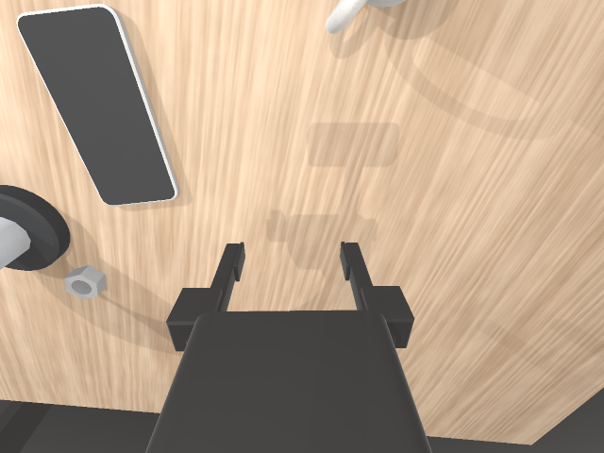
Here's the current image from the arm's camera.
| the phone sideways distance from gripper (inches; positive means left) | +6.1 |
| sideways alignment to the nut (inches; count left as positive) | +9.5 |
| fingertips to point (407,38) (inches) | 7.6 |
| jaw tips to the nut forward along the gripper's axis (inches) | 4.2 |
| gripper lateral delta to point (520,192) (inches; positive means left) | -9.3 |
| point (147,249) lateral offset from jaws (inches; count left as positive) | +6.3 |
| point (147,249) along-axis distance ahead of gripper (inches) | 4.6 |
